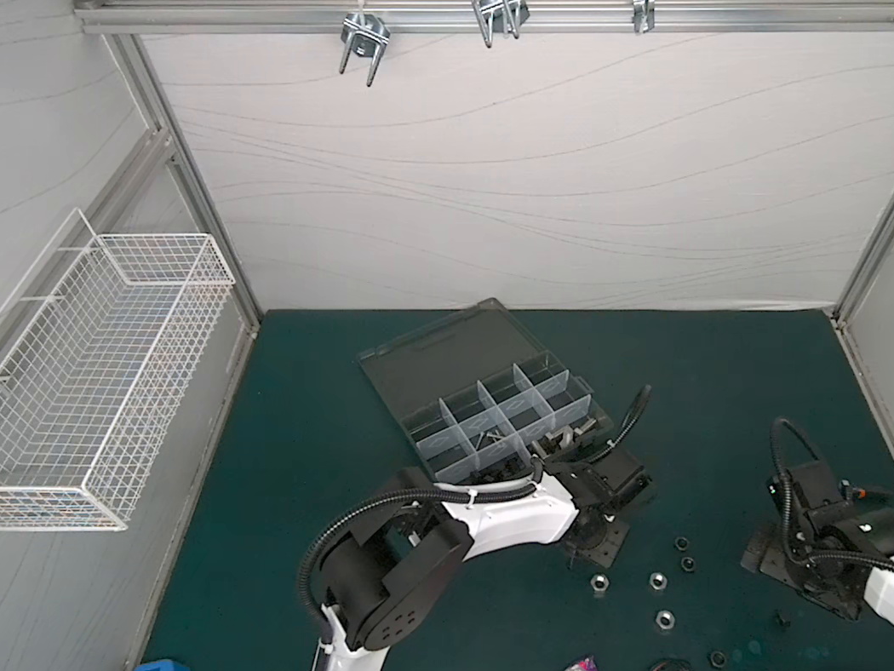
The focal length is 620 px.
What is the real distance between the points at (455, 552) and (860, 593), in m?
0.379
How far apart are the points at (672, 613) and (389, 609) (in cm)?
50.2
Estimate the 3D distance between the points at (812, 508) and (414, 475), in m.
0.412
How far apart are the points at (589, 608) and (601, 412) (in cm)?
31.7
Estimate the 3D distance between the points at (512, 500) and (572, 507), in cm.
8.5
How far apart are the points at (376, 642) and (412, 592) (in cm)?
5.3
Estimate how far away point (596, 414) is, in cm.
105.5
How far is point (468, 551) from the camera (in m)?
0.497
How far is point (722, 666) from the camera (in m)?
0.816
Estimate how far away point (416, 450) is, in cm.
99.4
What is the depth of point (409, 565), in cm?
49.8
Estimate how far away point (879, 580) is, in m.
0.551
